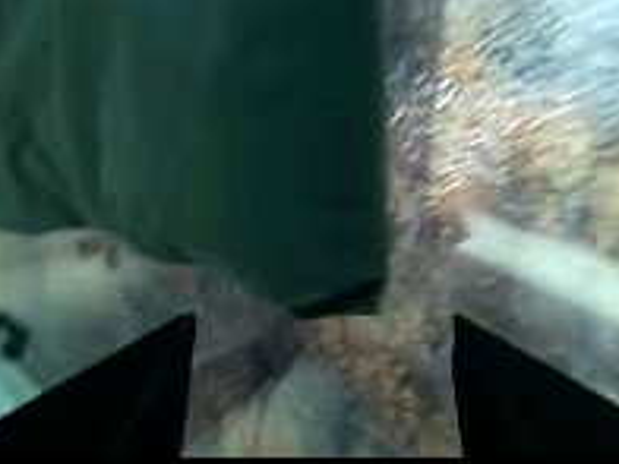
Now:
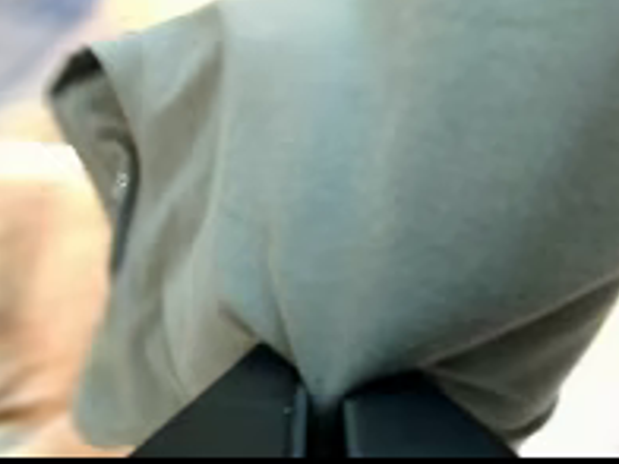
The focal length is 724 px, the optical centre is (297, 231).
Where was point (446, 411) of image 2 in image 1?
on the gripper
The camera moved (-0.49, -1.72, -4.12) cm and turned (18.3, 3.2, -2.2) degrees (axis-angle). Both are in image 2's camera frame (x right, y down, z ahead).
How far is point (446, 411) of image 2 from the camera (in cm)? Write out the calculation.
In image 1: it moves with the camera, so can't triangulate
Estimated depth ≈ 11.5 cm
